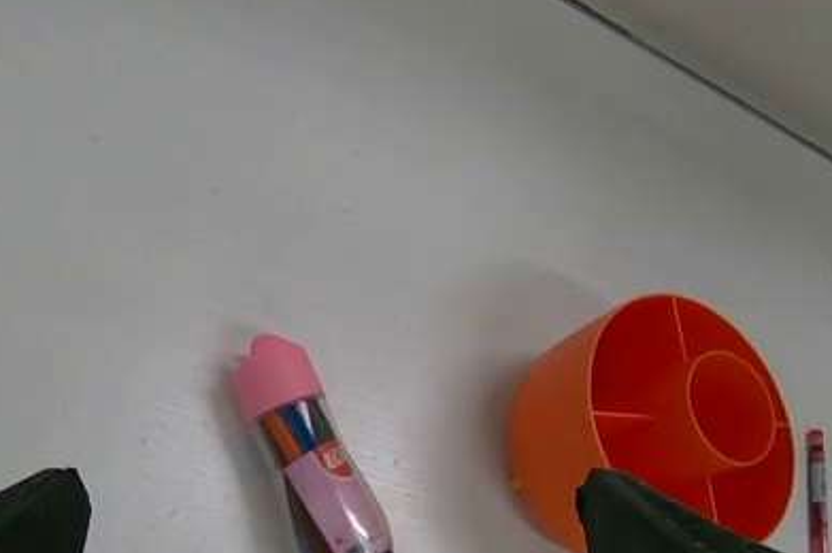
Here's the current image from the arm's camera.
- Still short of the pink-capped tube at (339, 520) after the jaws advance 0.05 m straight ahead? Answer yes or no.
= yes
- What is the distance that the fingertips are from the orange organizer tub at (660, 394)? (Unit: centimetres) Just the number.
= 31.8
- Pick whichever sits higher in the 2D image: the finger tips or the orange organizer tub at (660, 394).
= the orange organizer tub at (660, 394)
